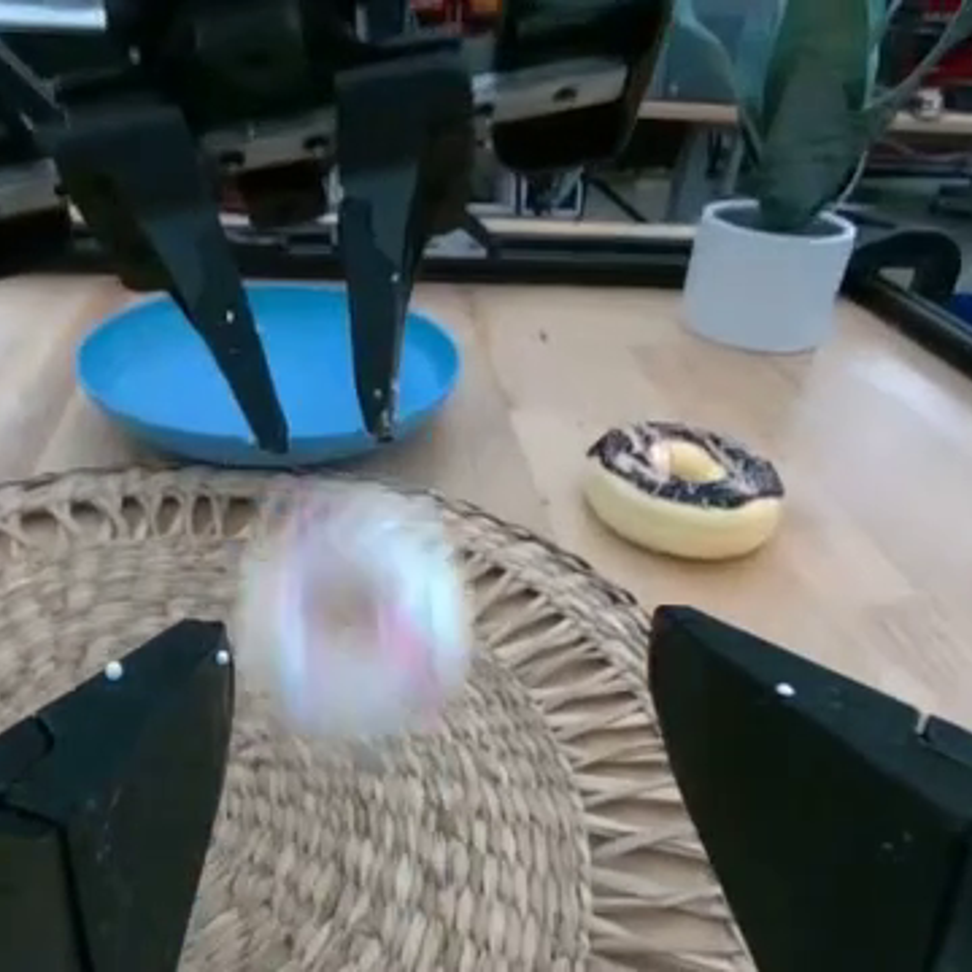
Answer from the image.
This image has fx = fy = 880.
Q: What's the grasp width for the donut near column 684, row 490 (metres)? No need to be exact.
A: 0.08 metres
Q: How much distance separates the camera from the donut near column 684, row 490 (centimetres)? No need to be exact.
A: 35 centimetres
